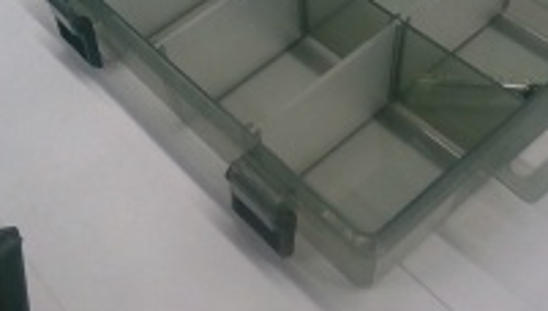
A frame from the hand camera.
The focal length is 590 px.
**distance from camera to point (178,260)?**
199 mm.

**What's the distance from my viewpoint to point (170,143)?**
227 mm.

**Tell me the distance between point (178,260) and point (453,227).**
93 mm.

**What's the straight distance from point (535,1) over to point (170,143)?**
157 mm.

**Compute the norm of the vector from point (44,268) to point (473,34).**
183 mm.

